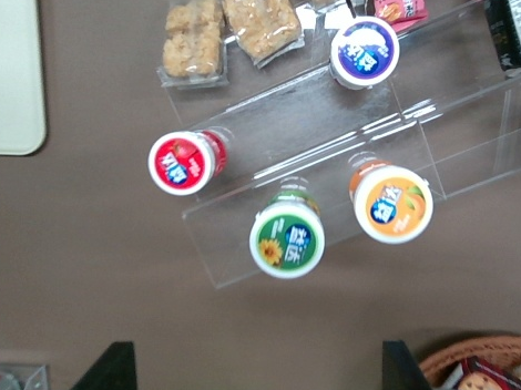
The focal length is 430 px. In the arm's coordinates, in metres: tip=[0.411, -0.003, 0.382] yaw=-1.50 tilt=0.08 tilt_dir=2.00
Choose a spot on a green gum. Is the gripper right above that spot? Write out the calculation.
Green gum: pixel (287, 239)
Spot straight below the gripper: (293, 238)
Gap right in the image ≈ -0.004 m
Gap up in the image ≈ -0.001 m
Image right, in the arm's axes = (cos(yaw), sin(yaw)) = (cos(-1.50), sin(-1.50)) = (0.071, -0.997)
Image up, in the arm's axes = (-sin(yaw), cos(yaw)) = (0.997, 0.071)
Move = gap right · image right + gap up · image up = -0.004 · (0.071, -0.997) + (-0.001) · (0.997, 0.071) = (-0.001, 0.004) m
New position = tip + move = (0.411, -0.003) + (-0.001, 0.004) = (0.410, 0.001) m
Distance to move = √((-0.001)² + 0.004²) = 0.004 m
Lined up (within 0.02 m)? 0.004 < 0.02, so yes
